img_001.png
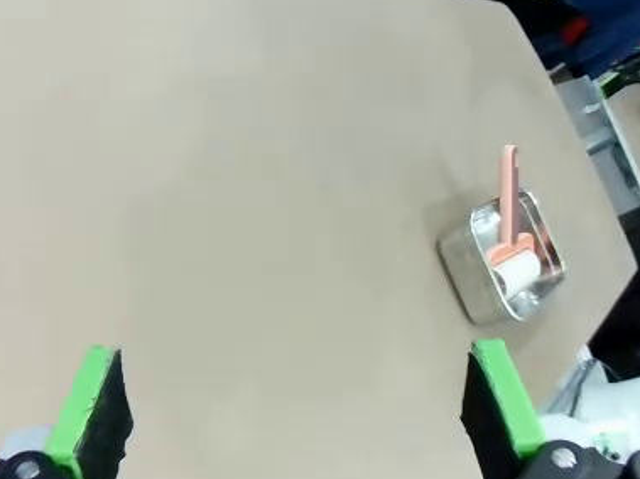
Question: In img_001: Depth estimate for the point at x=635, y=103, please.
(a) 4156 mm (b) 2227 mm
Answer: b

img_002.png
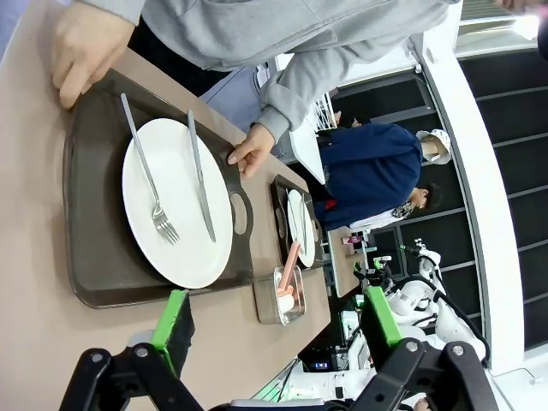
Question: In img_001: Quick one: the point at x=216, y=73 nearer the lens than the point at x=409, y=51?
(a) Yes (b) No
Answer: a

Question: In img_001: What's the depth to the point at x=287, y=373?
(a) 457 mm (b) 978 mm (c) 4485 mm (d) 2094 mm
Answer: a

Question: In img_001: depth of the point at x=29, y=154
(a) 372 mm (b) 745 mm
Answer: a

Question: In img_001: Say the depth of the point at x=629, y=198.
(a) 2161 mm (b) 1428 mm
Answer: a

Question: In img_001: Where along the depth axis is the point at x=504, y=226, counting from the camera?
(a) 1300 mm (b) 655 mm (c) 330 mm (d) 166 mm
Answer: b

